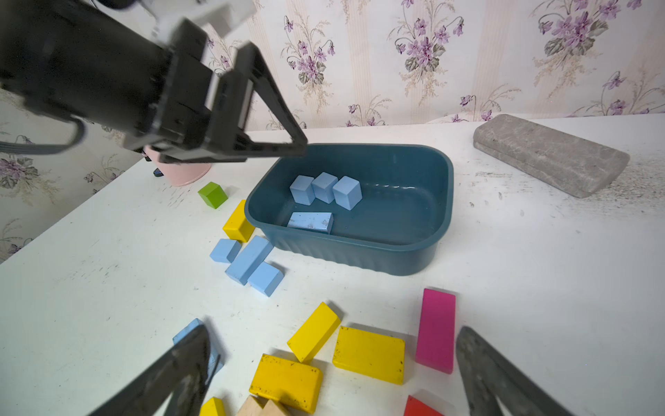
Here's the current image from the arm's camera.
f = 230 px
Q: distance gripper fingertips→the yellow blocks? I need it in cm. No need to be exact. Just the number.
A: 13
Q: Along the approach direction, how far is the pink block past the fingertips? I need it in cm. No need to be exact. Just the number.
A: 8
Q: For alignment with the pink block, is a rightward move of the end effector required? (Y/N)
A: Y
